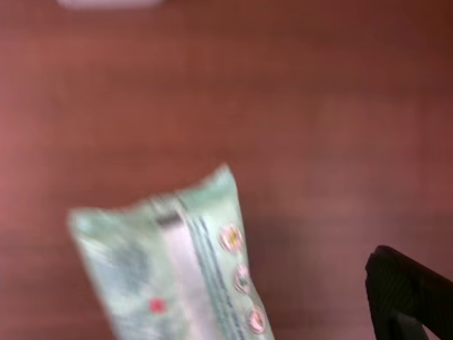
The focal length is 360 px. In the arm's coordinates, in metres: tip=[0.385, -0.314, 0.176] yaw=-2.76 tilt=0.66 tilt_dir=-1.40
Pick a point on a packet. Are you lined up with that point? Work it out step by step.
Packet: at (162, 247)
Where the gripper would land if lowered straight down: (156, 243)
Error right in the picture ≈ 0.002 m
Error up in the picture ≈ -0.002 m
Picture right, in the arm's axes = (cos(yaw), sin(yaw)) = (cos(-2.76), sin(-2.76)) = (-0.928, -0.372)
Picture up, in the arm's axes = (-sin(yaw), cos(yaw)) = (0.372, -0.928)
Move = error right × picture right + error up × picture up = 0.002 × (-0.928, -0.372) + (-0.002) × (0.372, -0.928) = (-0.003, 0.001) m
New position = tip + move = (0.385, -0.314) + (-0.003, 0.001) = (0.382, -0.313) m
Distance to move = √((-0.003)² + 0.001²) = 0.003 m
Lined up (within 0.02 m)? 0.003 < 0.02, so yes
